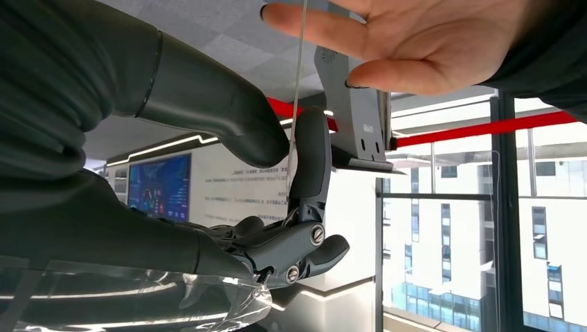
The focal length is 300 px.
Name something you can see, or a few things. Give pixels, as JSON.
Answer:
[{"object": "thin card", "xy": [297, 88]}]

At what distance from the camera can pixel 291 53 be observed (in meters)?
2.467

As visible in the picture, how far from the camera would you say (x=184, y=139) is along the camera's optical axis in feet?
21.079

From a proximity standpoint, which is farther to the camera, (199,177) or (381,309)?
(199,177)

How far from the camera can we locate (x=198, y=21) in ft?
6.614

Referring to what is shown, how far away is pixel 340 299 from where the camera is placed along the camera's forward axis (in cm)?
341.7

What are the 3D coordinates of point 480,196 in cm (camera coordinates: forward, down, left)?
(322.1, 29.3, -204.4)

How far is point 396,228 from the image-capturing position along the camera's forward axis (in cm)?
403.6

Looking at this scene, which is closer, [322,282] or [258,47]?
[258,47]

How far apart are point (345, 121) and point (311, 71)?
181.5cm

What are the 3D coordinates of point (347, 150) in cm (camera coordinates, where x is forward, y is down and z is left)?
(120.1, -7.8, -22.1)

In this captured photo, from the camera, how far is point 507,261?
2.822 metres

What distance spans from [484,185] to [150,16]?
361.8 cm

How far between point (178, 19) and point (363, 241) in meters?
3.114

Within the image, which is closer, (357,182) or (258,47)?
(258,47)

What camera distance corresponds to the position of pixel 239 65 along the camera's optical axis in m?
2.720

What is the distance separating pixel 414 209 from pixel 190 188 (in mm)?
4108

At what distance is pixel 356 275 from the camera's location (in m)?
3.652
